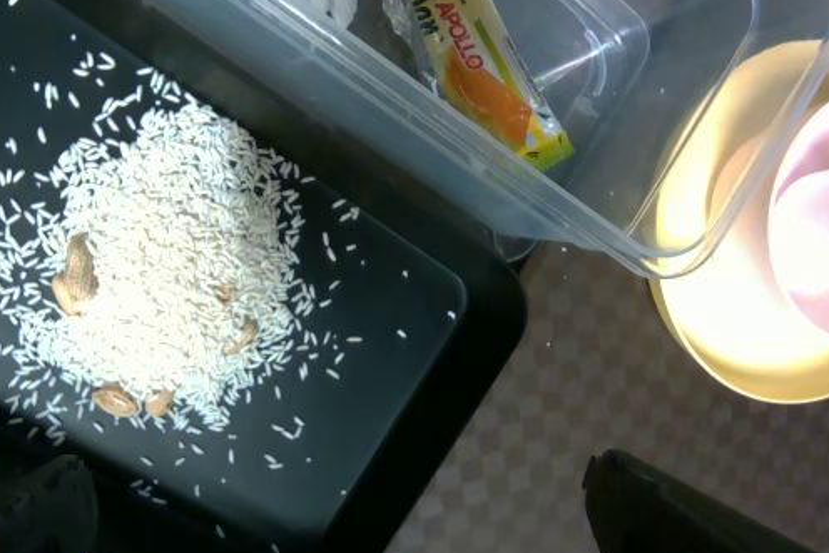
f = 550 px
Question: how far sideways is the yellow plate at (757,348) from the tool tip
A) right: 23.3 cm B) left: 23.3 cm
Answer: A)

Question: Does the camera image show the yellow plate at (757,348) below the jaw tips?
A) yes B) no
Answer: B)

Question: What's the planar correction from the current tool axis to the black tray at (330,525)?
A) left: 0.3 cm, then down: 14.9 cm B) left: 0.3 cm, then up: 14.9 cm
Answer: A)

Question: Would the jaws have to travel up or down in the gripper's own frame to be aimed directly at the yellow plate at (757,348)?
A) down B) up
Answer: A)

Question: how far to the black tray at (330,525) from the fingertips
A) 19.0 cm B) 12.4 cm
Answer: A)

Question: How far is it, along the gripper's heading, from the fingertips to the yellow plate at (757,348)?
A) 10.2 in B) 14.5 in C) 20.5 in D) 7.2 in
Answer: D)

